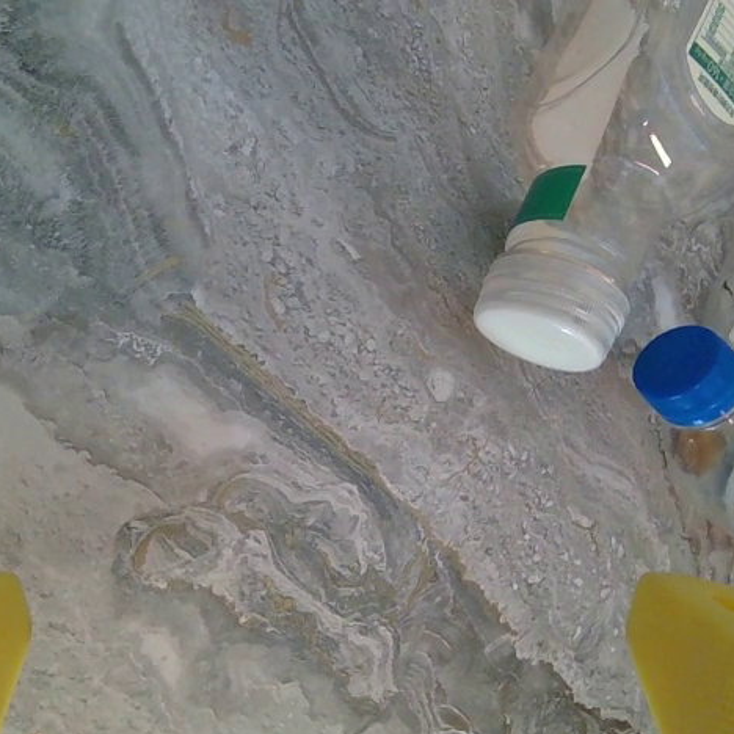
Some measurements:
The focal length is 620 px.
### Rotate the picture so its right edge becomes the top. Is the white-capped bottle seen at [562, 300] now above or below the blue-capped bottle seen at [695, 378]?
below

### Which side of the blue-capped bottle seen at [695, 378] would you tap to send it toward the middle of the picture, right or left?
right

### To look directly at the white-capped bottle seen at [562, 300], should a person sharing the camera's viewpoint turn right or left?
right

